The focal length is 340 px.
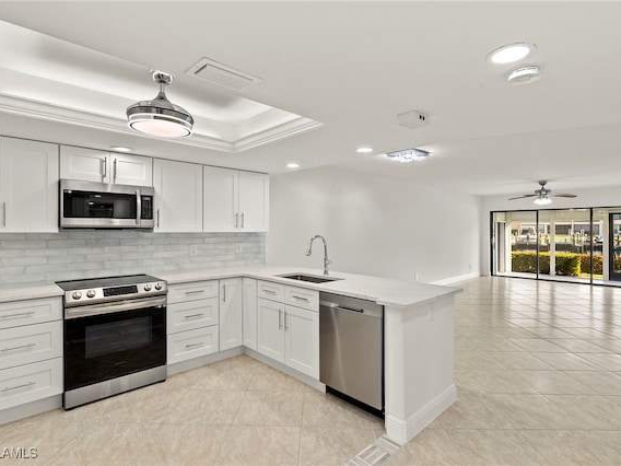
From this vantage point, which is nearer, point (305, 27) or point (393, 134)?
point (305, 27)

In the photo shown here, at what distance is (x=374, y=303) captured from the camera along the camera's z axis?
2.56 m

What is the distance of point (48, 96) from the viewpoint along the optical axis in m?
2.43

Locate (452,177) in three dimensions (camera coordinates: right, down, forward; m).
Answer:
(2.78, -1.08, 6.67)

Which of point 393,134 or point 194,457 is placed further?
point 393,134

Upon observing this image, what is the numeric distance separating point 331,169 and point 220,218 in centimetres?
230

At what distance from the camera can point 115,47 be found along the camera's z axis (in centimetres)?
149

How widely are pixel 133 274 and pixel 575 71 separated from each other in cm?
398

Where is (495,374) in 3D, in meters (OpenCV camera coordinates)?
(1.86, 1.42, 3.40)

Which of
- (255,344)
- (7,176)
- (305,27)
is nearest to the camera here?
(305,27)

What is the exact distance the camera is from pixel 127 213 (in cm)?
329

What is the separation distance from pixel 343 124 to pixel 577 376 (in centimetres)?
339

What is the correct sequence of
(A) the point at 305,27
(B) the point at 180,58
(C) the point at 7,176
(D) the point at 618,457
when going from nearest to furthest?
(A) the point at 305,27 < (B) the point at 180,58 < (D) the point at 618,457 < (C) the point at 7,176

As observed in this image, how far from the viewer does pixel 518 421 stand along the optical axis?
8.43 ft

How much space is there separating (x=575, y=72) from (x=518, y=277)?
9.84m

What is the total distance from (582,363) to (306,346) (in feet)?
10.1

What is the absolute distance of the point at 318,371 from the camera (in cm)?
301

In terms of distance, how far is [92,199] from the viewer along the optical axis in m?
3.10

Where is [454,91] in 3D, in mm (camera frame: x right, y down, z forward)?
(815, -801, 1922)

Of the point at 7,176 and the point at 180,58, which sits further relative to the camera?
the point at 7,176

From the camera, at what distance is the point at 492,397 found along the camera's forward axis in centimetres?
293

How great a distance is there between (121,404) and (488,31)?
11.5 ft

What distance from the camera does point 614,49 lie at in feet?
4.78
